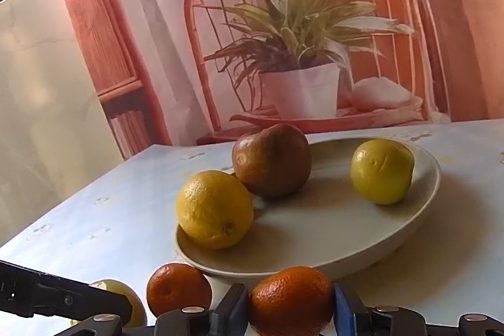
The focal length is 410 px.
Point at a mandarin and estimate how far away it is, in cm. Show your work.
Position in the image: (289, 306)
Edge pixels: (258, 334), (326, 277)
Span in pixels = sqrt((326 - 258)**2 + (334 - 277)**2) = 89 px
True span ~ 3.0 cm
Distance = focal length * true span / span in pixels = 410 * 3.0 / 89 = 13.8 cm
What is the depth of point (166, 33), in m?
0.676
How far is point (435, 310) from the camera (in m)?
0.189
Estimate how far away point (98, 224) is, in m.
0.429
